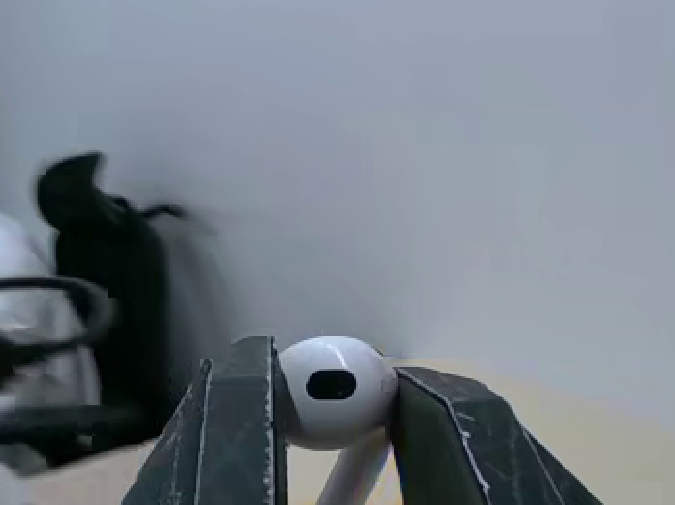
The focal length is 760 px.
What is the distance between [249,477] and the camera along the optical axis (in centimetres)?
6.4

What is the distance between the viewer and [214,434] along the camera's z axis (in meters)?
0.07

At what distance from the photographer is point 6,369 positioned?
0.728 ft

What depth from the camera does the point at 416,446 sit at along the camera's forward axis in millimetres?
88

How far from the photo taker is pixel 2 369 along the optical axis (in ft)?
0.73

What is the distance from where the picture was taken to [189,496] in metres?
0.06

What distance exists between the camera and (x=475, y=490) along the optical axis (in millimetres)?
66

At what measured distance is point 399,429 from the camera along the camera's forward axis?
0.10 m

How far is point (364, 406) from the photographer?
96 millimetres
